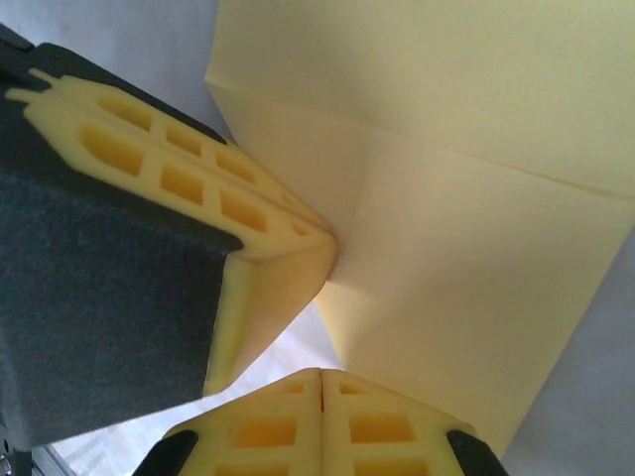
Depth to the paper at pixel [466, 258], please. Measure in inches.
3.2 inches
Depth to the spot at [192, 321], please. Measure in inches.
2.5 inches
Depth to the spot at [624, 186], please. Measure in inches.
2.5 inches
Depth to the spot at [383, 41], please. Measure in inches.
3.1 inches
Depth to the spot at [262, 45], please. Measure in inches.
3.7 inches
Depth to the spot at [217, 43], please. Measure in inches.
4.0 inches
